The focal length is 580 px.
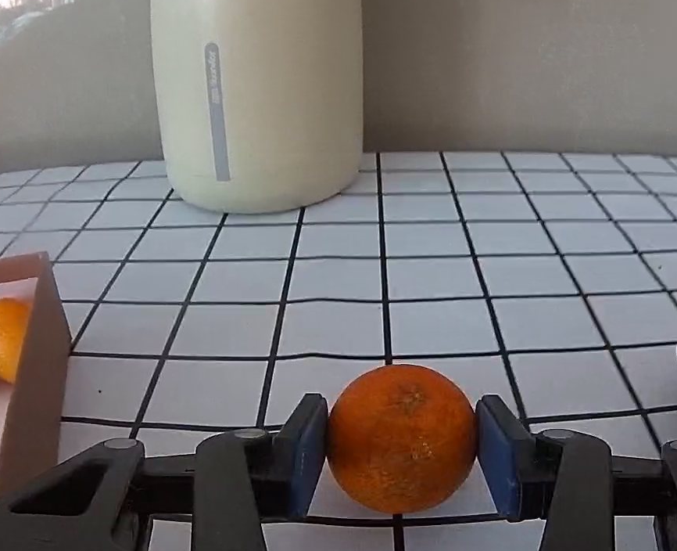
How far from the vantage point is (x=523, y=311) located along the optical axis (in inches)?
10.11

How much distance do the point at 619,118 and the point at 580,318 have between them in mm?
278

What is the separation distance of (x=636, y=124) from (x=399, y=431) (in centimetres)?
43.0

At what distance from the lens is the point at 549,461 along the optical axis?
9.6 cm

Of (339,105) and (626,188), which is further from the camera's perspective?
(626,188)

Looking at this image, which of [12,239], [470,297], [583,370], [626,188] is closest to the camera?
[583,370]

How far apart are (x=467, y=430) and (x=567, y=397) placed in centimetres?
9.3

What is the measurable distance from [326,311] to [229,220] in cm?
11.4

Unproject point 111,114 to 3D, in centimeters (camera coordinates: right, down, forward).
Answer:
(-19.9, -13.7, 46.8)

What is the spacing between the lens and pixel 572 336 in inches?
9.37

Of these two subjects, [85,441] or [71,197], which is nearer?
[85,441]

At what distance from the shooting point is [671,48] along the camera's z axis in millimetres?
407

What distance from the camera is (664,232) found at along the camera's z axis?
1.035ft

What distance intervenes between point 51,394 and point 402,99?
1.145 ft

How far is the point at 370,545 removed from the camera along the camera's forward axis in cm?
16.0

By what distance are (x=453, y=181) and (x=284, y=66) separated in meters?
0.14

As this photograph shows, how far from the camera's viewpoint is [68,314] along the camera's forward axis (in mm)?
269

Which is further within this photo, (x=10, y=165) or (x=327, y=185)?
(x=10, y=165)

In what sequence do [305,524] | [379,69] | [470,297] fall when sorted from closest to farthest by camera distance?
[305,524] < [470,297] < [379,69]

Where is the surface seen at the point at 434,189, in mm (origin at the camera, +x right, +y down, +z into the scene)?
(62, -56, 375)

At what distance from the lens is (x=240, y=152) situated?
32.5cm

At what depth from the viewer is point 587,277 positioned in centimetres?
27.6

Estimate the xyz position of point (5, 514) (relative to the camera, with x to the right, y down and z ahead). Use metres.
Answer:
(-0.048, 0.034, 0.069)
